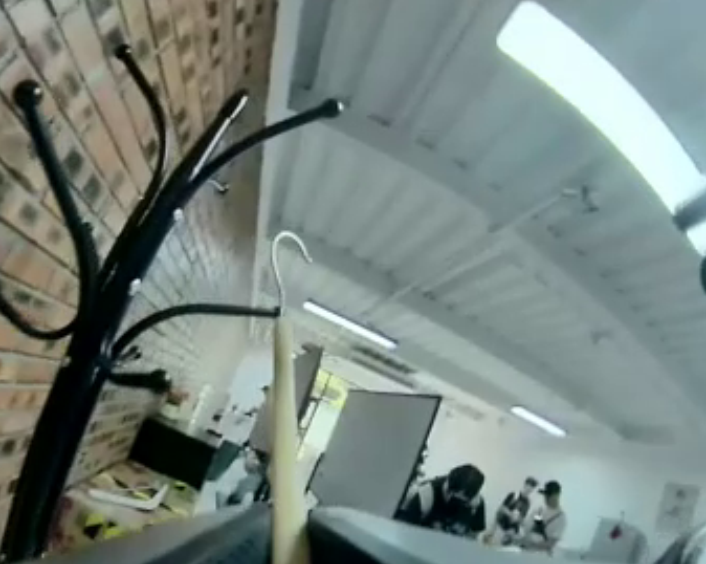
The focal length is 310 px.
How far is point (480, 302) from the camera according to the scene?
115.65 inches

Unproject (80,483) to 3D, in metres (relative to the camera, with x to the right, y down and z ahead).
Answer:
(-0.890, 0.633, 0.652)

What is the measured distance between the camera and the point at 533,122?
56.60 inches

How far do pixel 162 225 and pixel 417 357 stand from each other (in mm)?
4156

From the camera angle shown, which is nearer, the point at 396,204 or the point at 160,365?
the point at 160,365

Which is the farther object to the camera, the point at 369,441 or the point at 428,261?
the point at 428,261

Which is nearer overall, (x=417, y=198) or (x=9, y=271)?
(x=9, y=271)

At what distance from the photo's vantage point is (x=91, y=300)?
238 mm

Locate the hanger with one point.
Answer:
(290,521)

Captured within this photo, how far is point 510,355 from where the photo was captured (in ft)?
11.39

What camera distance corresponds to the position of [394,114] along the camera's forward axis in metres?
1.70

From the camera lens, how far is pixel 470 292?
286.3 cm

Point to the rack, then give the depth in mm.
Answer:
(61,441), 188 mm

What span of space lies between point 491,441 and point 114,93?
215.98 inches

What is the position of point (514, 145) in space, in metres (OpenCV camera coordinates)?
(0.820, -0.704, 1.596)

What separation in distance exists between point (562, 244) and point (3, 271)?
256.8 cm

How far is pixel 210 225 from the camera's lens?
3.835 ft

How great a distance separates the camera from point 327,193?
2384 mm

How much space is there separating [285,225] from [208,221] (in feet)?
6.30
